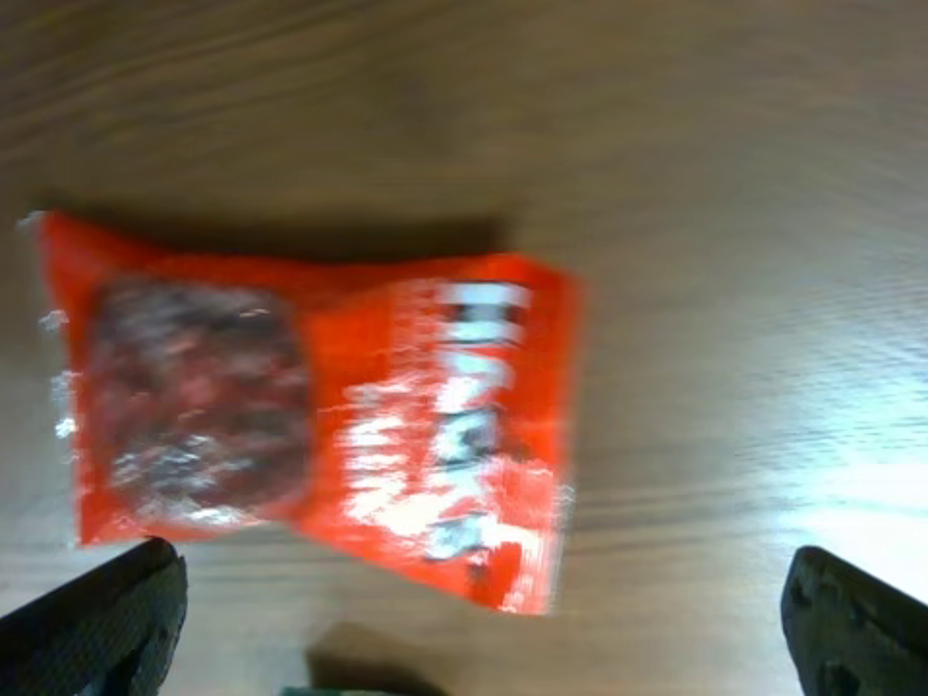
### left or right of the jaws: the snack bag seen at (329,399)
left

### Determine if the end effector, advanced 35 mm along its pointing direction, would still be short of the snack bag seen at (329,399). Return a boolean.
true

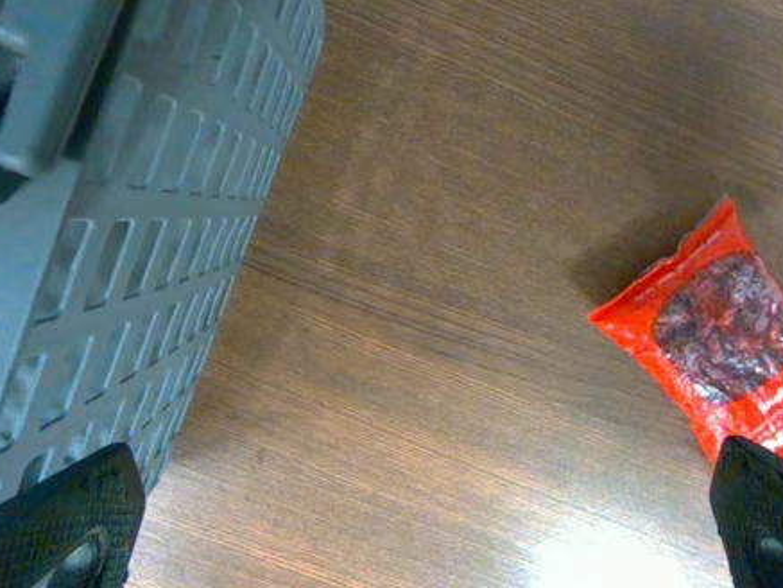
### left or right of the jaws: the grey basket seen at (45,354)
left

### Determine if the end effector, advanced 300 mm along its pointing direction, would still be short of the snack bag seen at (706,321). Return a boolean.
false

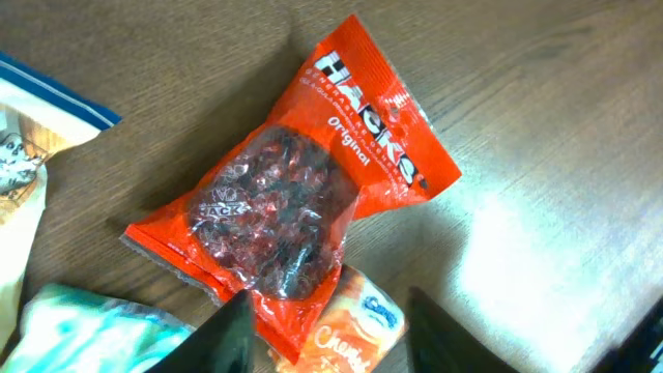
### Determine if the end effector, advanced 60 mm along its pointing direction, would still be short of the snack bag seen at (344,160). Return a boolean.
true

